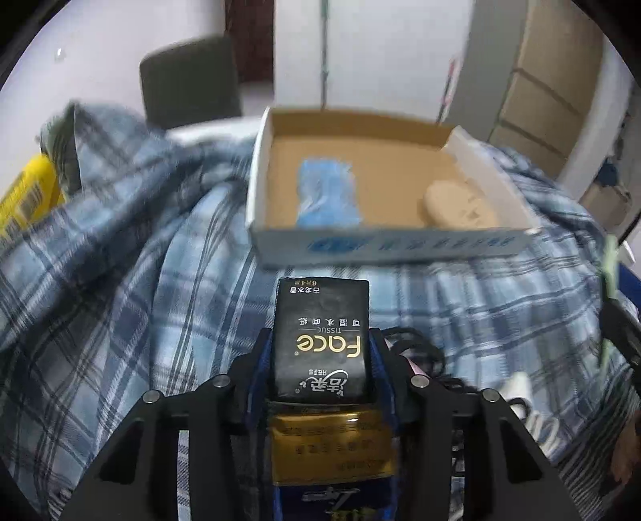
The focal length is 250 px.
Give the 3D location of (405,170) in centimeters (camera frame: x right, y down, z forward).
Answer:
(8.9, -10.5, 23.4)

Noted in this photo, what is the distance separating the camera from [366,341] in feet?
0.35

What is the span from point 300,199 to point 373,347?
0.11 metres

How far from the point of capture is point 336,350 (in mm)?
104

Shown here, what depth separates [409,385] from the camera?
0.07 meters

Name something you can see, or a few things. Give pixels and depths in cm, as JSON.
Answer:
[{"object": "plaid shirt", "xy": [120, 281], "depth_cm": 13.0}, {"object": "cardboard box", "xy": [384, 245], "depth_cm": 14.7}, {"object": "gold-and-blue packet", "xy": [332, 453], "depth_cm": 8.4}, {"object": "blue packet", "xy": [326, 192], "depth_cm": 16.0}]

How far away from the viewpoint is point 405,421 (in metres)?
0.06

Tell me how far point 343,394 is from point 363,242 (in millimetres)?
86

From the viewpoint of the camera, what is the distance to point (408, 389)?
0.245 ft

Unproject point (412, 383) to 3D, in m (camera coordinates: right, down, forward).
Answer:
(0.032, 0.039, 0.075)

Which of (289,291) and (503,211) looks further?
(503,211)

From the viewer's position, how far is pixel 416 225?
0.19m

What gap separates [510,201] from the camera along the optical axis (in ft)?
0.61

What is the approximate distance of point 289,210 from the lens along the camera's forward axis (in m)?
0.19

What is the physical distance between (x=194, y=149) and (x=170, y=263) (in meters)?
0.10

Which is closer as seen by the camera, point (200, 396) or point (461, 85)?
point (200, 396)

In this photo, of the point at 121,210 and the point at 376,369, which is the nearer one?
the point at 376,369

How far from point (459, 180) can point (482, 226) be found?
3.75 inches
